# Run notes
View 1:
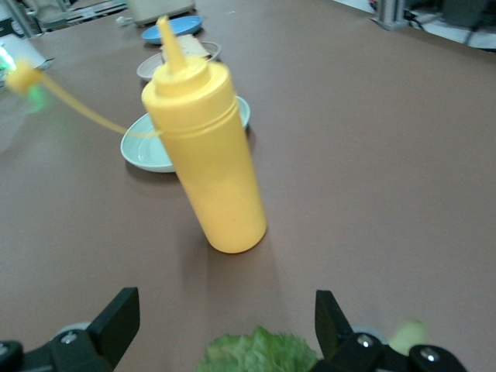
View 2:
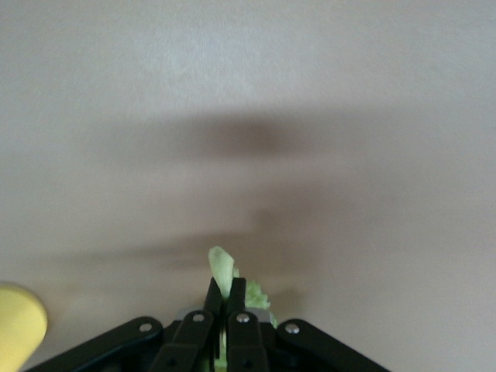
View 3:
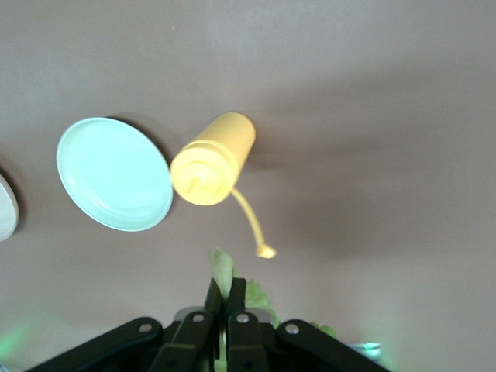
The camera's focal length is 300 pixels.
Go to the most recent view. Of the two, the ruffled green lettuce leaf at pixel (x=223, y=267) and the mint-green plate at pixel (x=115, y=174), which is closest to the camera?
ruffled green lettuce leaf
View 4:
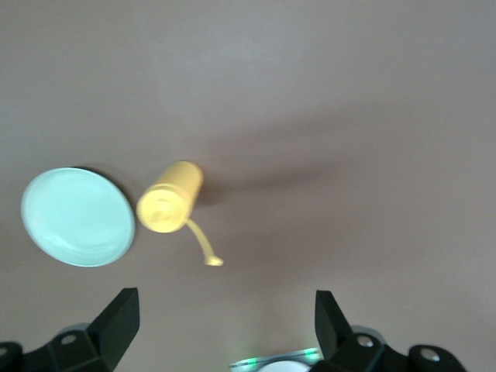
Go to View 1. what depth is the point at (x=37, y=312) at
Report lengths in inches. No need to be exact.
11
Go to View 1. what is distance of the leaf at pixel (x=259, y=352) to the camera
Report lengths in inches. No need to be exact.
8
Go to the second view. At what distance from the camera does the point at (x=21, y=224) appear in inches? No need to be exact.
8
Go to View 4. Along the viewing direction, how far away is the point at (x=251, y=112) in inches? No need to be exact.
20
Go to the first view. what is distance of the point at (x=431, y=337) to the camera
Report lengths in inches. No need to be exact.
8
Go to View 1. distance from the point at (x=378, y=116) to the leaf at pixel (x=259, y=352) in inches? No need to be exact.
13
